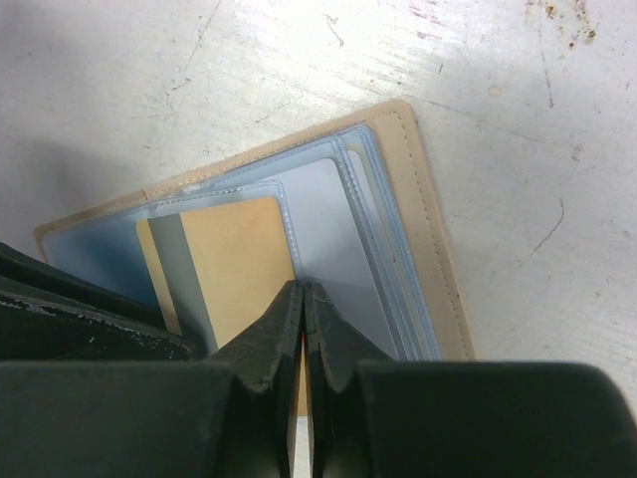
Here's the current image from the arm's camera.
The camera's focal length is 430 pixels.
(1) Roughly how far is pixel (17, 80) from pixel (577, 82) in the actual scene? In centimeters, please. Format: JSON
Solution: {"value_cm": 19.7}
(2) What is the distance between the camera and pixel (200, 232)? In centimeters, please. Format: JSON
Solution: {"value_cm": 15.6}
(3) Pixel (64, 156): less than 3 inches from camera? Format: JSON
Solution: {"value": false}
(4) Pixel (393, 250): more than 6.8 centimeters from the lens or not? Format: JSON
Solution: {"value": true}
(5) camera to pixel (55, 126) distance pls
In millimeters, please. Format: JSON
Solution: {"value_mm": 166}
